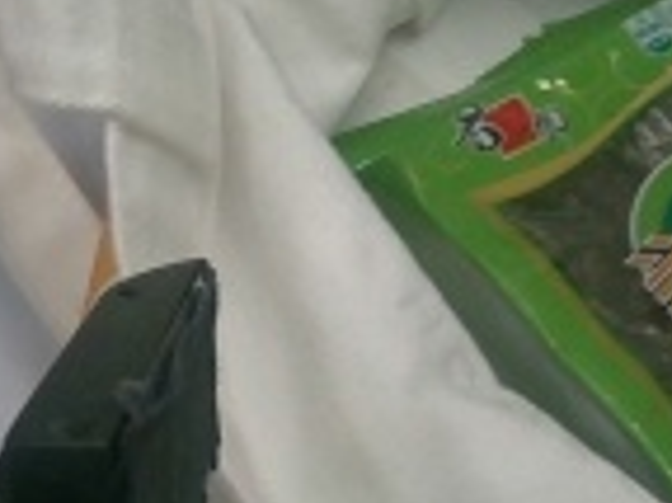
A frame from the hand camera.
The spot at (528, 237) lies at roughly 0.196 metres from the camera.
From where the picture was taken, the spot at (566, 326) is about 0.184 metres away.
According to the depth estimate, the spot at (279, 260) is 0.170 metres from the camera.
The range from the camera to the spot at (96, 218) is 0.233 metres.
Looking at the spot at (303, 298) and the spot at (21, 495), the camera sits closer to the spot at (21, 495).
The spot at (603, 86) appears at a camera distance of 0.215 metres.
